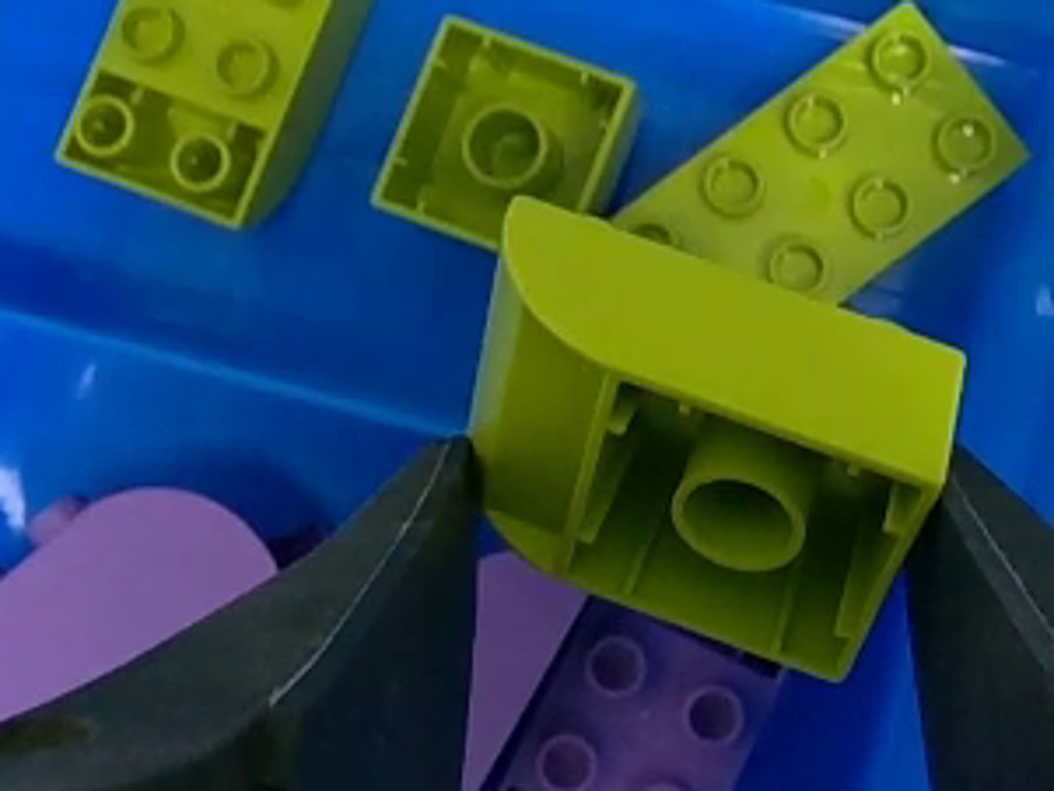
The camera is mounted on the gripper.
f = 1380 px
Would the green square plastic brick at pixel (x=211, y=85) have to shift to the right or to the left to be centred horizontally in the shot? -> right
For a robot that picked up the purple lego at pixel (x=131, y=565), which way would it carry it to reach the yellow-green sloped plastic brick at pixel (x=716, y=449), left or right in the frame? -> right
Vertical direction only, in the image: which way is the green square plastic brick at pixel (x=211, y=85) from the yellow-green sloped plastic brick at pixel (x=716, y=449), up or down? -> up
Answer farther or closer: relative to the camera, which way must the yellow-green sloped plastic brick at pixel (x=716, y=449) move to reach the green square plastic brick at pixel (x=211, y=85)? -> farther
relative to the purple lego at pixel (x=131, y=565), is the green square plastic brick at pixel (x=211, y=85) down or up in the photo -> up
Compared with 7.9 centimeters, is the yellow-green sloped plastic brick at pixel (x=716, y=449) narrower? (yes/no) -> yes
